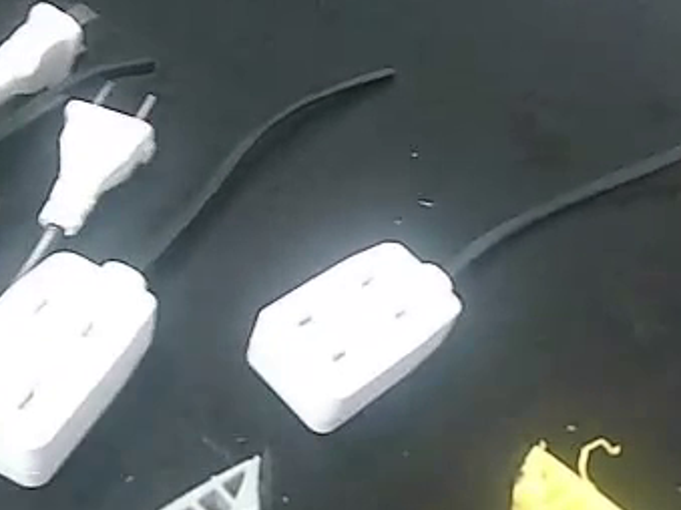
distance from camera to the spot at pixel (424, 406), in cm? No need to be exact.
23 cm.
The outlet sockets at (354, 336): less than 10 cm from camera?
No.
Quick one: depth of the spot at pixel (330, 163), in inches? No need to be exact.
11 in.
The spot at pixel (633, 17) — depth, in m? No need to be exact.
0.37 m.
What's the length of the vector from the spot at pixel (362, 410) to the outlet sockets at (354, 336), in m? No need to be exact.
0.02 m.
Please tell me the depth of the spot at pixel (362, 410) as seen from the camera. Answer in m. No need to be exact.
0.23 m.
